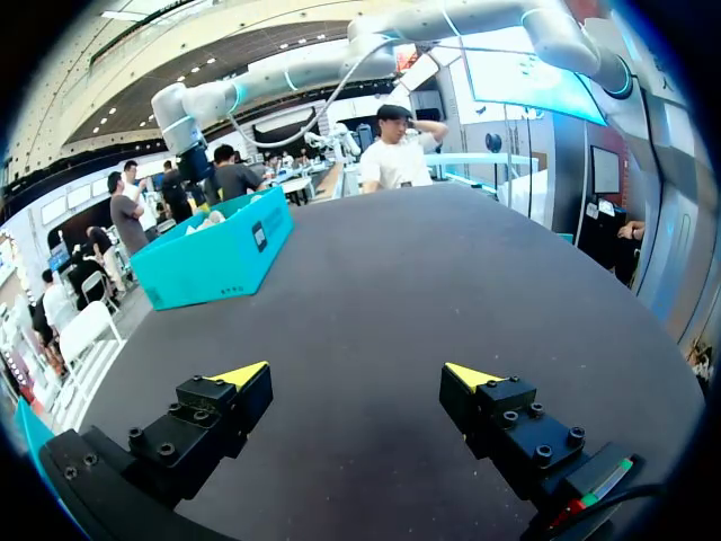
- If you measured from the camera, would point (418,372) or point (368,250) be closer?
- Point (418,372).
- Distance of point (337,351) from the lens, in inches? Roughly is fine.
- 10 in.
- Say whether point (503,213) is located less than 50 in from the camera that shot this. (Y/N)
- Y.
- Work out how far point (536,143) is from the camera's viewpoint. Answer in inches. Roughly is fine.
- 80 in.
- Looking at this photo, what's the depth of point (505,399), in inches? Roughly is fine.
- 2 in.
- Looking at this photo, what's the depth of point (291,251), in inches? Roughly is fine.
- 21 in.
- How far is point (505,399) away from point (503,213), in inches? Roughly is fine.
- 25 in.
